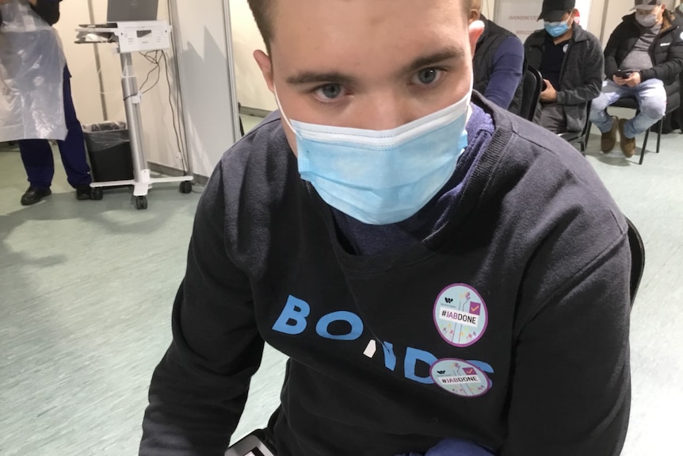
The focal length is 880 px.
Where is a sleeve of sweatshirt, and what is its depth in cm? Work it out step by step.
Location: (505, 72)
Endpoints: (498, 105), (514, 36)
Size in the image = √((514 − 498)² + (105 − 36)²) = 71 px
True size ≈ 34.4 cm
Depth = focal length × true size / size in the image = 880 × 34.4 / 71 = 426.4 cm
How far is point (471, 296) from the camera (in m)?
1.84
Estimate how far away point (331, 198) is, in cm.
190.6
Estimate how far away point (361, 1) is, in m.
1.75
